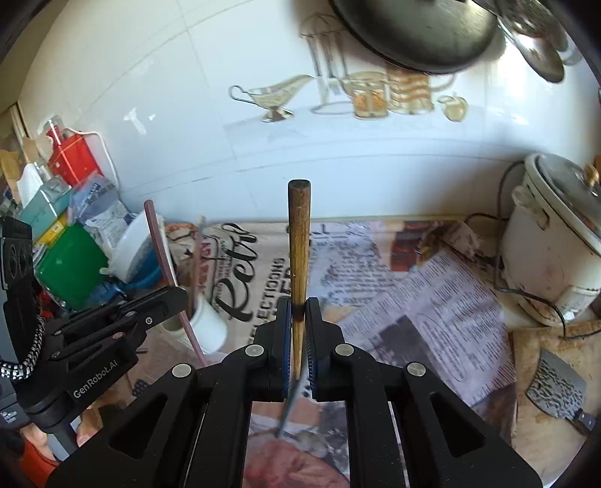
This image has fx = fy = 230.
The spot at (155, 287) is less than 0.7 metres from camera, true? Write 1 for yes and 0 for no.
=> 1
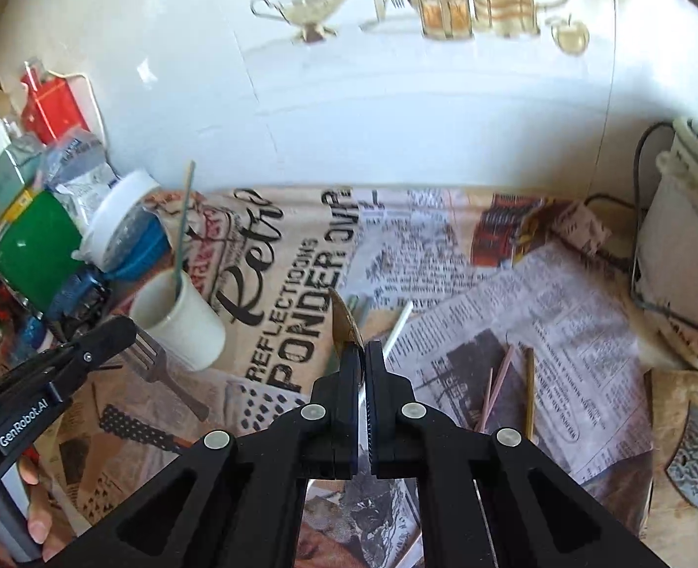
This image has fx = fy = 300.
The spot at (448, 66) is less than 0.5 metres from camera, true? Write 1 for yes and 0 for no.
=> 1
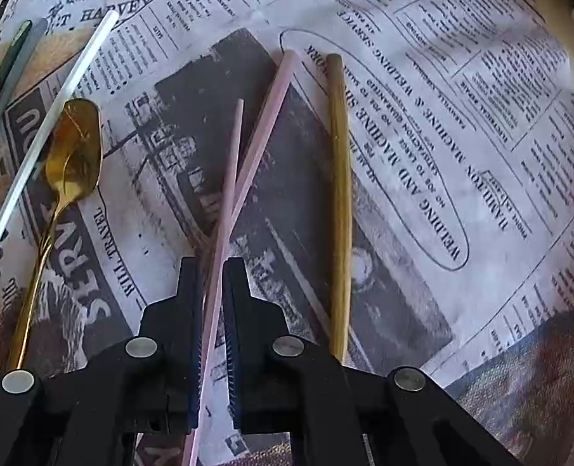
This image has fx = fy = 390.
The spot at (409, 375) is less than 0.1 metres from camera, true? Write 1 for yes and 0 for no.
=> 1
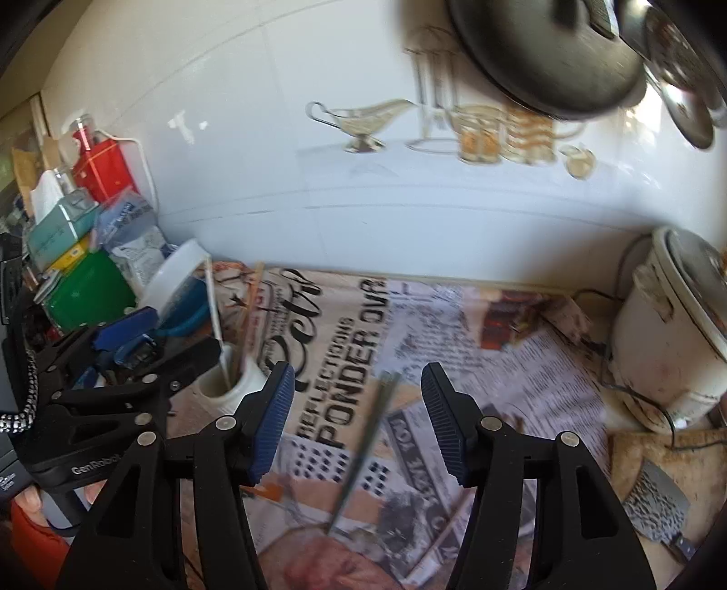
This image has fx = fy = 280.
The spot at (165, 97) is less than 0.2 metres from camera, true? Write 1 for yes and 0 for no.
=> 0
